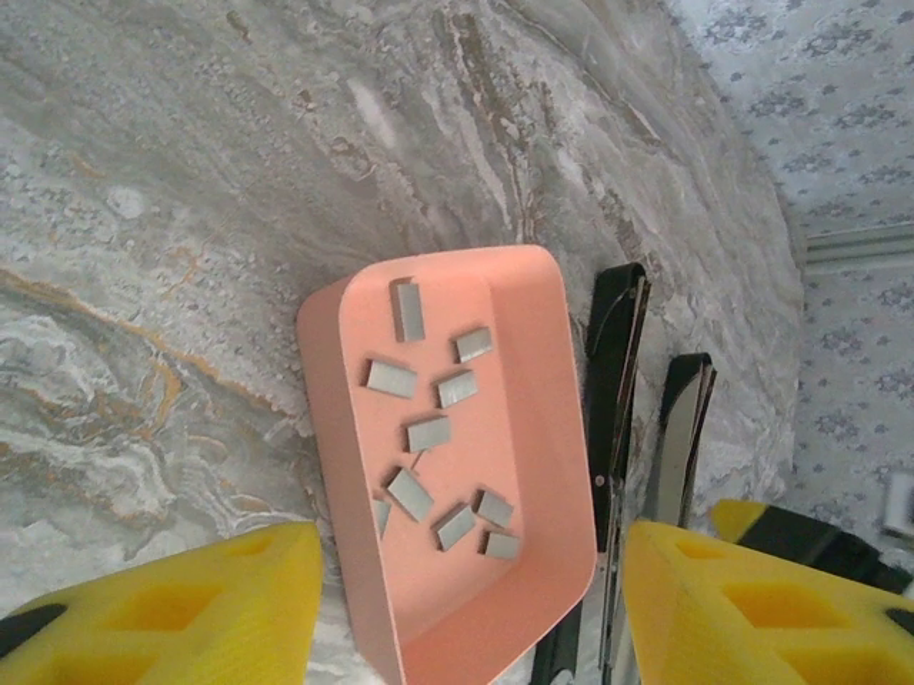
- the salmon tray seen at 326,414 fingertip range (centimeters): 13.1
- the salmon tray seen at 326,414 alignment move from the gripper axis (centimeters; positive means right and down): -5.5, 4.4
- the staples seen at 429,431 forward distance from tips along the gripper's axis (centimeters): 15.1
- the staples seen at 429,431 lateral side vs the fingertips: left
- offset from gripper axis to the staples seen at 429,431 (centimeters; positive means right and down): -1.9, 7.9
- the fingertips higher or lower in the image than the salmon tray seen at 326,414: lower
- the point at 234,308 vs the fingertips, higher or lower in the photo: higher
